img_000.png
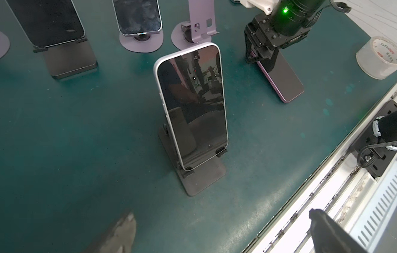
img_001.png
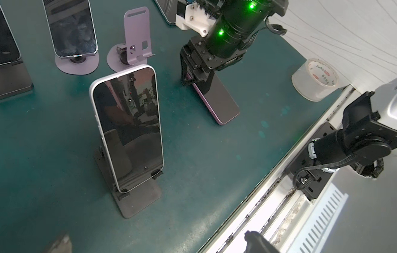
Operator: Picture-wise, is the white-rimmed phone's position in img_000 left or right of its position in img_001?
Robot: right
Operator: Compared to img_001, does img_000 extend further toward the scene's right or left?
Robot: left
